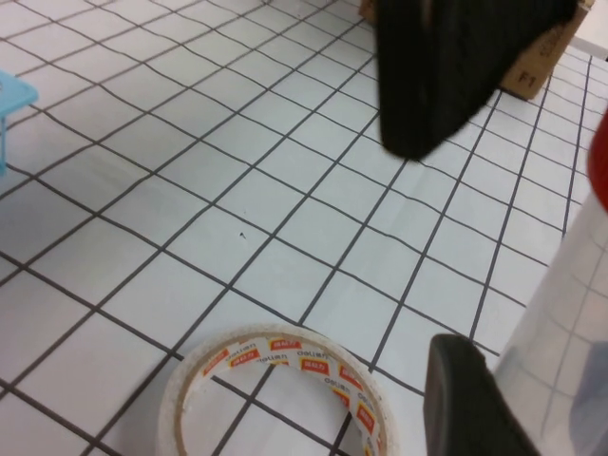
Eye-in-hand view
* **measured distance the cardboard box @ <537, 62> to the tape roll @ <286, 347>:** 370 millimetres
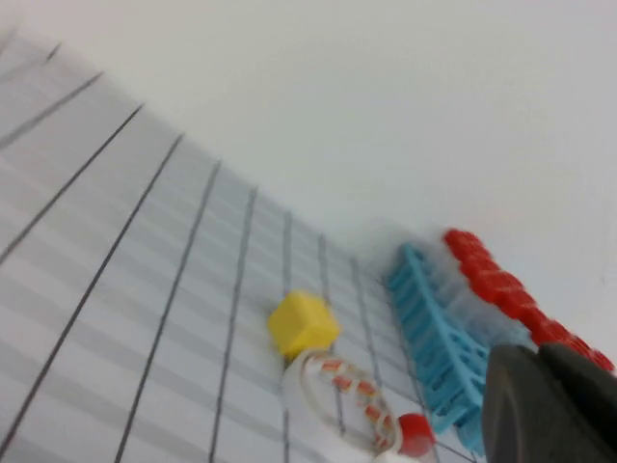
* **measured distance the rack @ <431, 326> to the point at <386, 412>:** 148 millimetres
